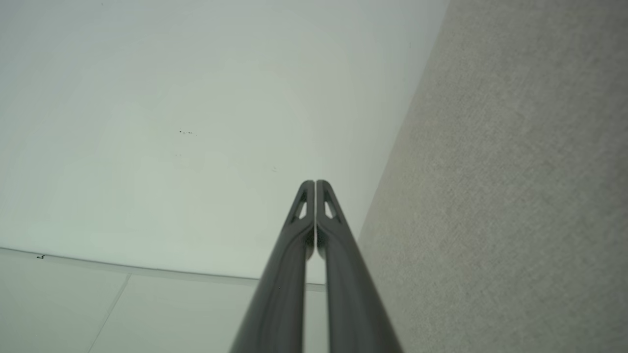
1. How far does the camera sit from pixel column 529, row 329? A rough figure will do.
about 6 inches
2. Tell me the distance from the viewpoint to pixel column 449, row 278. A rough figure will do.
about 8 inches
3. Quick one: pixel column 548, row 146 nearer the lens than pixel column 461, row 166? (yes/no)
yes
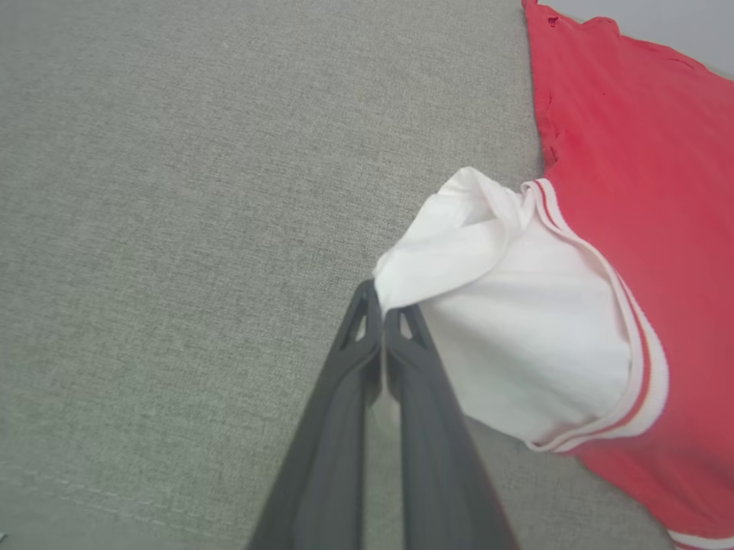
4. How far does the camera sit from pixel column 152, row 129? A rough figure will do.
about 8 inches
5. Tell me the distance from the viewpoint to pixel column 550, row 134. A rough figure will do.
about 9 inches
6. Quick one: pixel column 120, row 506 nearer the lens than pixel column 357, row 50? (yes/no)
yes
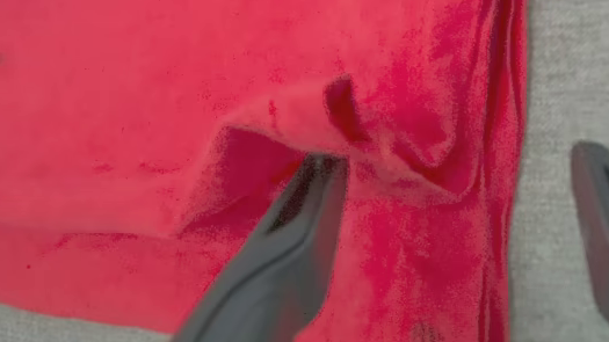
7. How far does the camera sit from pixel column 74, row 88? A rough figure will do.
about 7 inches
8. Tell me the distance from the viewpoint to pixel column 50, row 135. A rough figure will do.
about 7 inches
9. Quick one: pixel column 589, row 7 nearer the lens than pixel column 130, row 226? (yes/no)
yes
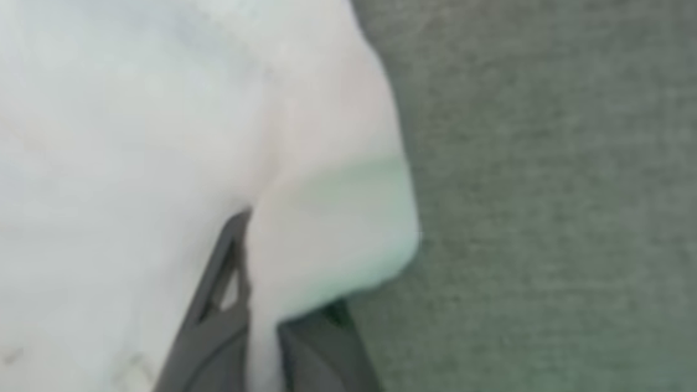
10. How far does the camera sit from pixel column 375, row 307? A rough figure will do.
about 4 inches
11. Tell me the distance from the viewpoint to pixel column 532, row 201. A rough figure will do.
about 3 inches
